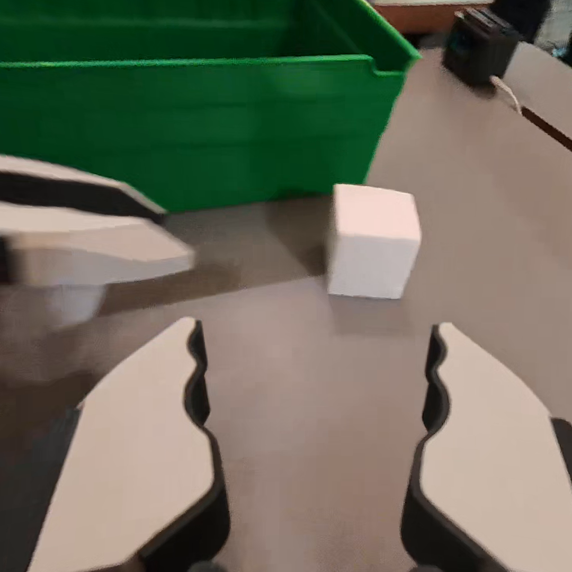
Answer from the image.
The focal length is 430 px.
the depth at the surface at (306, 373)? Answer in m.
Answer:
0.234 meters.
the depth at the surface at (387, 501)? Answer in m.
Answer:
0.186 meters.
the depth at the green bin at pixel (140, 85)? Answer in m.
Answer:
0.248 meters.
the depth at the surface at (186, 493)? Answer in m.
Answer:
0.069 meters.
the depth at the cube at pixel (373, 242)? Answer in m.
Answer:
0.245 meters.
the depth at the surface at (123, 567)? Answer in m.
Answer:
0.058 meters.
